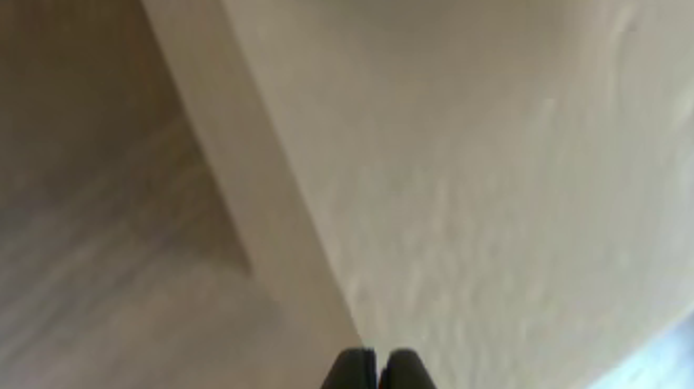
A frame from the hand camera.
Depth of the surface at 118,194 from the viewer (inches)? ~9.0 in
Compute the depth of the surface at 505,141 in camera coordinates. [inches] ~5.8 in
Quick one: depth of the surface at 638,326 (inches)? ~6.8 in
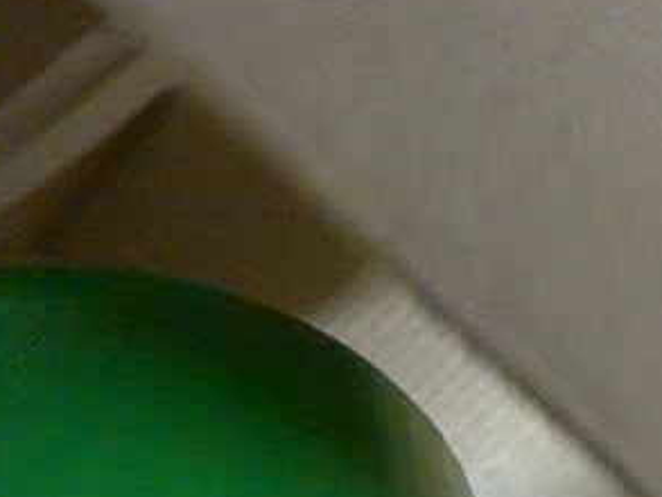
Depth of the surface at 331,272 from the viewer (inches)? ~5.7 in
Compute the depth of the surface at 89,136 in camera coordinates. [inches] ~5.8 in
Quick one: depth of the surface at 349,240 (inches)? ~5.6 in
